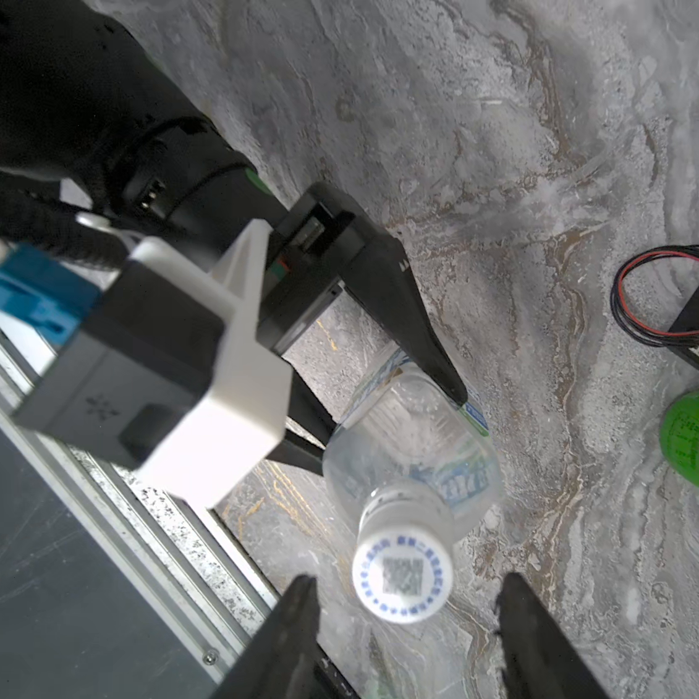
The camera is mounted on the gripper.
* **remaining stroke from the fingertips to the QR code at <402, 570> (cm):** 1.3
